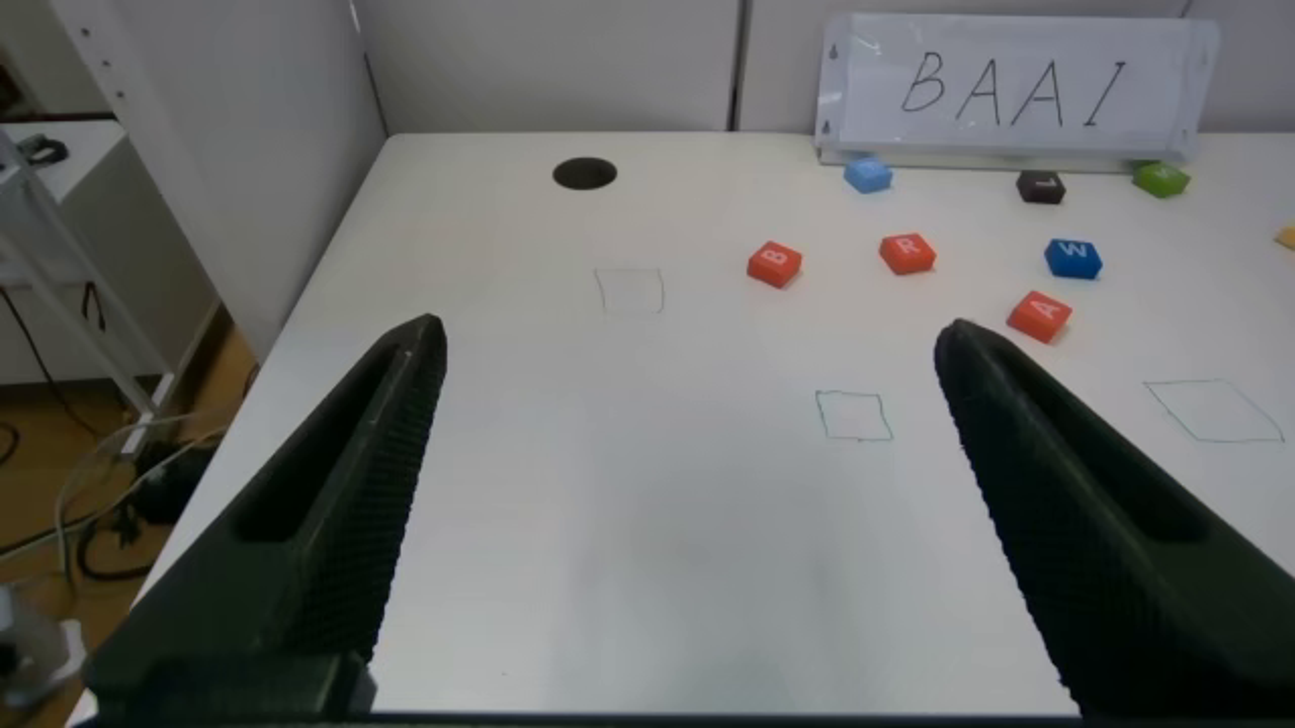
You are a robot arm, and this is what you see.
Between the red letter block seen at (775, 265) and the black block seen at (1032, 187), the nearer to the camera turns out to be the red letter block.
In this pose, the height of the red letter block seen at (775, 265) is 2 centimetres.
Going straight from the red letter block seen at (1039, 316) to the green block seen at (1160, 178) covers 26 centimetres.
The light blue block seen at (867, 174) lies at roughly 57 centimetres from the camera.
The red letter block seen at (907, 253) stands 2 centimetres high.
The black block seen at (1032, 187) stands 2 centimetres high.
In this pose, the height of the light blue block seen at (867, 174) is 2 centimetres.
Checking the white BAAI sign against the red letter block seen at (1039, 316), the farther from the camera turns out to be the white BAAI sign.
